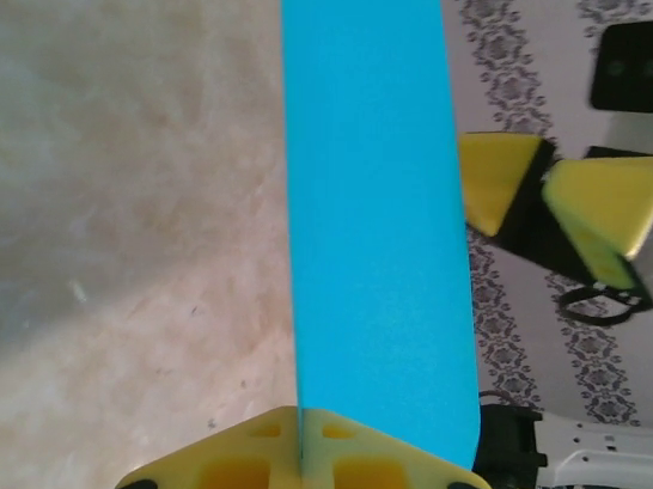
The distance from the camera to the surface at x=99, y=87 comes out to 314 mm.
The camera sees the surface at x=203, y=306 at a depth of 346 mm.
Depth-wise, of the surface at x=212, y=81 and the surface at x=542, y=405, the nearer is the surface at x=212, y=81.
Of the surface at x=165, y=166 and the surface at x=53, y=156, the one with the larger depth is the surface at x=165, y=166.
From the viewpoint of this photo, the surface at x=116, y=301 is 284 mm away.
